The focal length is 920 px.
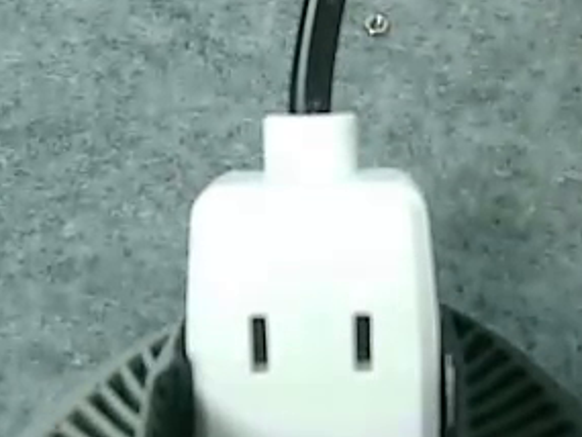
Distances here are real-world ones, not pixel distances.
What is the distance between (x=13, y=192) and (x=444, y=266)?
92mm

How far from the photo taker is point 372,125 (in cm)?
20.4

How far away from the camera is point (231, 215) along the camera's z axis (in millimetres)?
110

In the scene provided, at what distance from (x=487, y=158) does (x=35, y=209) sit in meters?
0.098

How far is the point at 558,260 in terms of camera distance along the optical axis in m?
0.194

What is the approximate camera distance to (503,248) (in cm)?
19.5

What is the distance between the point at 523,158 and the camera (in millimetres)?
202

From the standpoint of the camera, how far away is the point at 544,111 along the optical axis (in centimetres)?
20.6

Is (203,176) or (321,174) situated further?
(203,176)

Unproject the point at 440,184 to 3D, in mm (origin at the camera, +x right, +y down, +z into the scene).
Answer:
(33, -7, 200)

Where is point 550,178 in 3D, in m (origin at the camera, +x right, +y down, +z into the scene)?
(0.057, -0.009, 0.201)

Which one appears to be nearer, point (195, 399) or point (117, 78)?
point (195, 399)

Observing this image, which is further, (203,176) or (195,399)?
(203,176)

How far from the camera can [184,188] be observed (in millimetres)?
198

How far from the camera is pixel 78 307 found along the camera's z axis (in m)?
0.189

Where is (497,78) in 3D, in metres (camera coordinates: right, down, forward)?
(0.047, -0.032, 0.209)

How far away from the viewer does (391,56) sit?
0.210 metres

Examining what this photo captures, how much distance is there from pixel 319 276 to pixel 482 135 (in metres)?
0.106

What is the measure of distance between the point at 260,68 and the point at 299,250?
10.7 centimetres

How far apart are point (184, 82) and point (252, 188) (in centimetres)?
10.1
